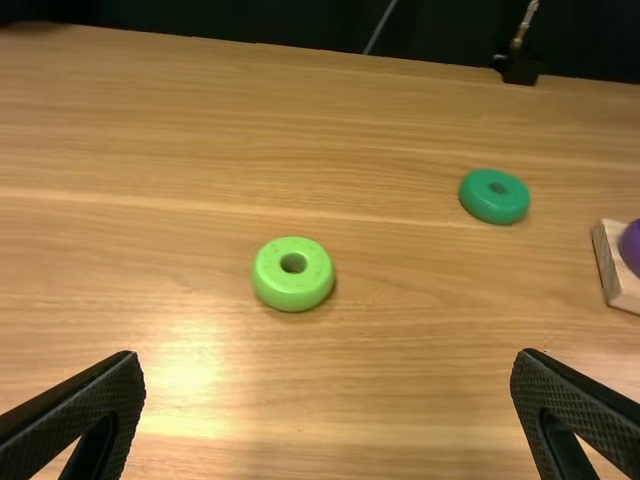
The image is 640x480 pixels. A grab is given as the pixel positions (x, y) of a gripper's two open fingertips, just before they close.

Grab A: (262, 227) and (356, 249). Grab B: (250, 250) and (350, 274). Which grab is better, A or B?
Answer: B

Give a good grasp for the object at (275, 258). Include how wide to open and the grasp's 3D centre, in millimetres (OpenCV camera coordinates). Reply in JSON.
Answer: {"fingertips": [[235, 276], [348, 283]], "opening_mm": 73, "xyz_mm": [-20, 27, 253]}

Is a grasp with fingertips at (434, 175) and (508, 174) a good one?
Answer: No

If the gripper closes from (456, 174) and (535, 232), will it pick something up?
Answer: Yes

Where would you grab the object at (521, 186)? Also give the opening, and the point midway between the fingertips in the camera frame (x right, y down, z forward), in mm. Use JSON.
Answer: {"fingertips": [[448, 183], [536, 221]], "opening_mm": 79, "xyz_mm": [144, -31, 335]}

